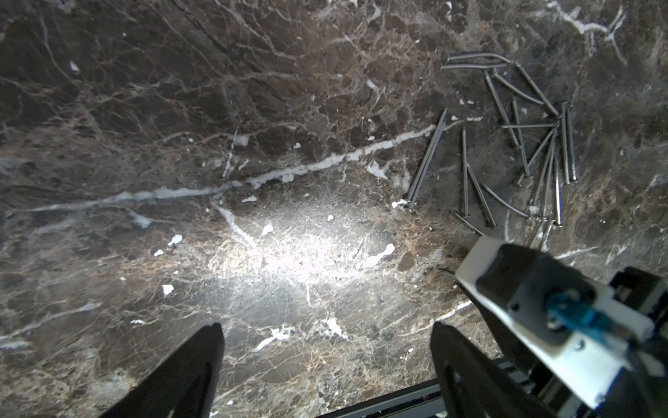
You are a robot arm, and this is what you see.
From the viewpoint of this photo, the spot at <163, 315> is 15.0 centimetres away.
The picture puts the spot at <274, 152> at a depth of 15.1 centimetres.
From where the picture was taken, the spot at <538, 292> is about 11.2 centimetres away.
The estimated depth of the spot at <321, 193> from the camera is 16.7 centimetres.
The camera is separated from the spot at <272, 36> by 13.8 centimetres.
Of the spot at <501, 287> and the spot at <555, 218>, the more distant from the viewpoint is the spot at <555, 218>.
